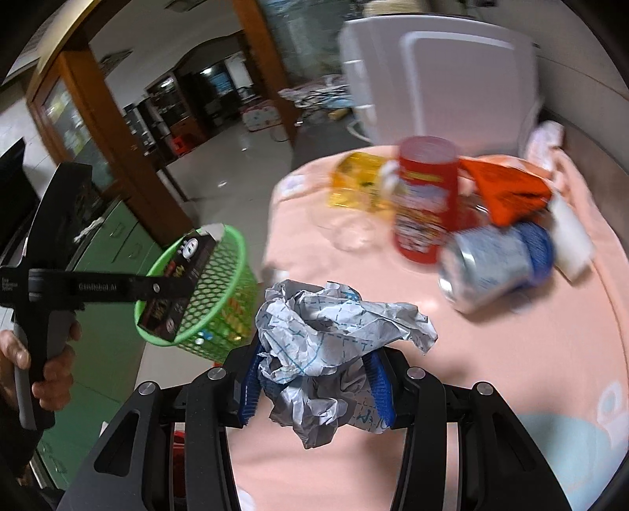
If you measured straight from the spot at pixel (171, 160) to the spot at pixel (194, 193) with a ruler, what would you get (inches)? 101.4 inches
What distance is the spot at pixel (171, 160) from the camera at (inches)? 160.7 inches
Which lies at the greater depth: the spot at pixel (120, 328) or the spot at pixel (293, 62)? the spot at pixel (120, 328)
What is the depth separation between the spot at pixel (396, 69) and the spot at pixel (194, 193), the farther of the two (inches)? 91.9 inches
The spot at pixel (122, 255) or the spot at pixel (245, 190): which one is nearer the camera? the spot at pixel (122, 255)
